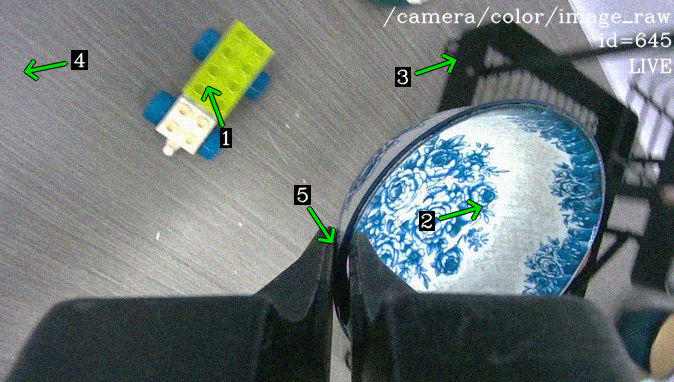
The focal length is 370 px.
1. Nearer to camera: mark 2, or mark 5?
mark 5
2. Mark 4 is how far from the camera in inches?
10.5in
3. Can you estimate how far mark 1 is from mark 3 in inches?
10.8in
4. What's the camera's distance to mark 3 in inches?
15.9in
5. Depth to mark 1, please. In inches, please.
10.1in
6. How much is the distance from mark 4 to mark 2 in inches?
12.6in
